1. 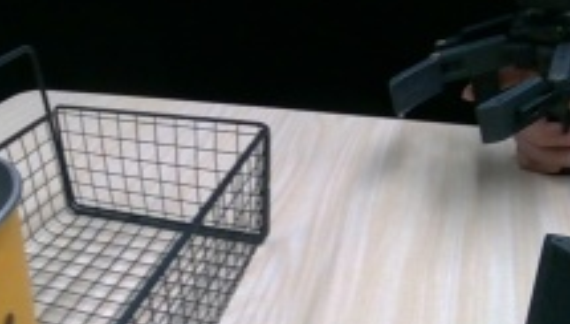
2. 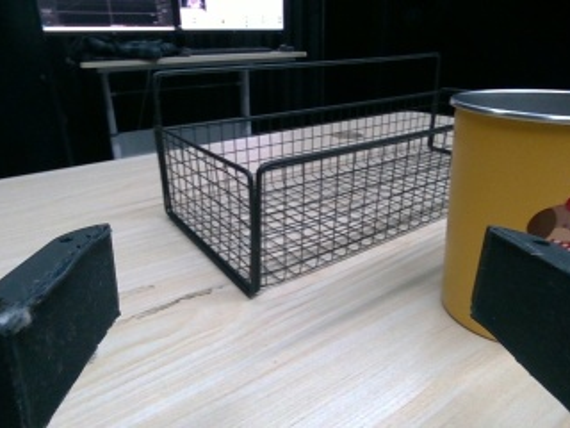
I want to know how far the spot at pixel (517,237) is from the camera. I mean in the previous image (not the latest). roughly 368 millimetres
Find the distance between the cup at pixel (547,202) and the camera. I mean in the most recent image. roughly 159 millimetres
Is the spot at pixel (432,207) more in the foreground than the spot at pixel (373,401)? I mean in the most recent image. no
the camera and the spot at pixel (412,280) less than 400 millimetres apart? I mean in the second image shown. yes
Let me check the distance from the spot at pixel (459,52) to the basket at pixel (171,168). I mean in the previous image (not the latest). roughly 226 millimetres
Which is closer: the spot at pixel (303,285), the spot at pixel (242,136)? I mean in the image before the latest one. the spot at pixel (303,285)
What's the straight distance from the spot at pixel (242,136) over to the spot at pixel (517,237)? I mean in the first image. roughly 238 millimetres
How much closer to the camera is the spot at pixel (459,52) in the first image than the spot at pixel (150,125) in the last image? 1622 millimetres
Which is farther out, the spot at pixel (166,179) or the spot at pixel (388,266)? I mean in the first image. the spot at pixel (166,179)
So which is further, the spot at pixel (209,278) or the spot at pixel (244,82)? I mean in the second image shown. the spot at pixel (244,82)
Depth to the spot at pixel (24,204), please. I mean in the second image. roughly 360 millimetres
